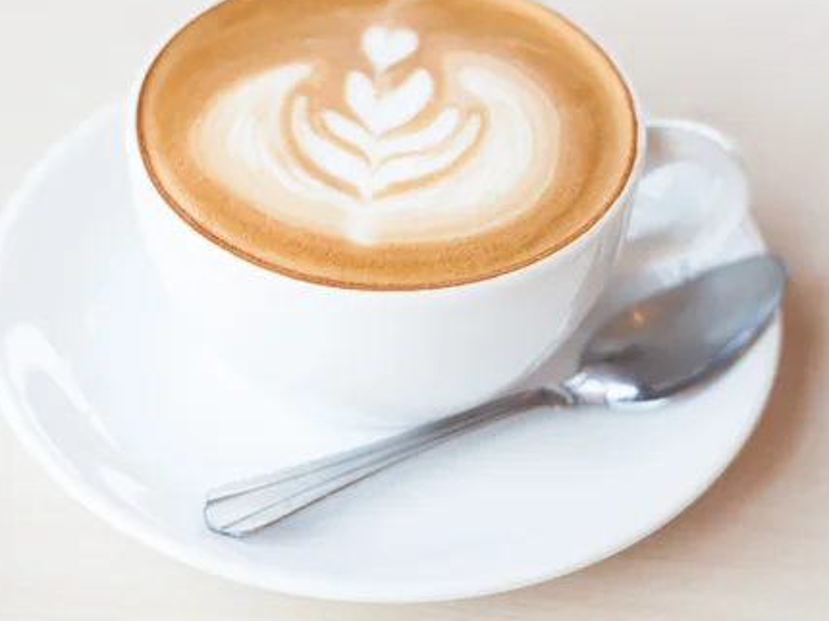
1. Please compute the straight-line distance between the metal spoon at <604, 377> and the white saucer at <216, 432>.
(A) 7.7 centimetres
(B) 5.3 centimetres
(A) 7.7 centimetres
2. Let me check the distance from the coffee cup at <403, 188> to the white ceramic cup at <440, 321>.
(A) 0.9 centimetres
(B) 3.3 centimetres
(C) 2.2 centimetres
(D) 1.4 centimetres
(B) 3.3 centimetres
